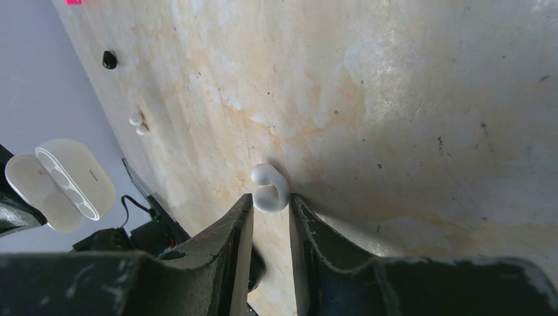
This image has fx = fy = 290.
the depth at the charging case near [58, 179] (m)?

0.203 m

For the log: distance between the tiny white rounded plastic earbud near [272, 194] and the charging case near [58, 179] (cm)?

16.3 cm

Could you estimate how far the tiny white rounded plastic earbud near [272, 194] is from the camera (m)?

0.152 m

